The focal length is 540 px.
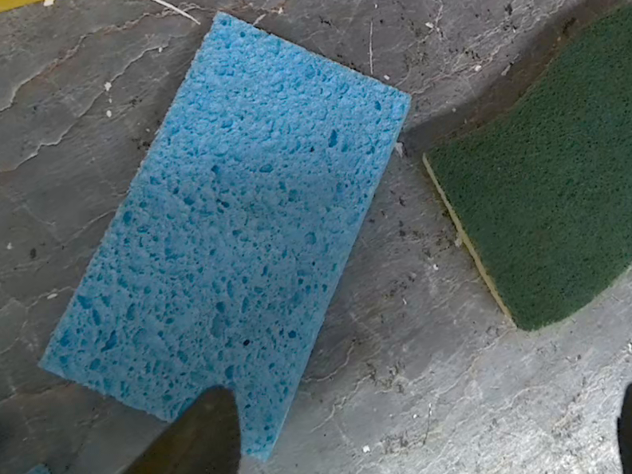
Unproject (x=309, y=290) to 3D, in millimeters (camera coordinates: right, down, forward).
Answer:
(-1, 15, 189)

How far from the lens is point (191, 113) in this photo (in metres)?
0.194

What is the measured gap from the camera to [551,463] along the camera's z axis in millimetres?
195

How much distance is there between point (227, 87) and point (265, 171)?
0.103 ft

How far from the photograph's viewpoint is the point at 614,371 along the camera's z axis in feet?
0.633

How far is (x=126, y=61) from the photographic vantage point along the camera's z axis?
214 mm

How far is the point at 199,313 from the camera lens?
0.193 meters

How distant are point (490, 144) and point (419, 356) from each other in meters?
0.076

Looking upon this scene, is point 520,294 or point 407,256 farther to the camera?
point 407,256

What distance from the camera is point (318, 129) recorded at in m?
0.190

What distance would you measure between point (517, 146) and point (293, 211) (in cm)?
8.0

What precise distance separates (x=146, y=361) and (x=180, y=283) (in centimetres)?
2.4

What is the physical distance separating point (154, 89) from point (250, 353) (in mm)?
97

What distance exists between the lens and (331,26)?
8.11 inches

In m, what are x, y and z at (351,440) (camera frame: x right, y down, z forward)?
(0.015, 0.064, 0.203)

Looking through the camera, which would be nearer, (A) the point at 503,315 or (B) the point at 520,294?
(B) the point at 520,294

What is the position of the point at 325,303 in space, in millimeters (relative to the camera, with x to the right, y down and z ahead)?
(5, 19, 189)

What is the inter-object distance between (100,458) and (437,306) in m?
0.120

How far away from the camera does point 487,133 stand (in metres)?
0.177

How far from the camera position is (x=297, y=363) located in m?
0.189
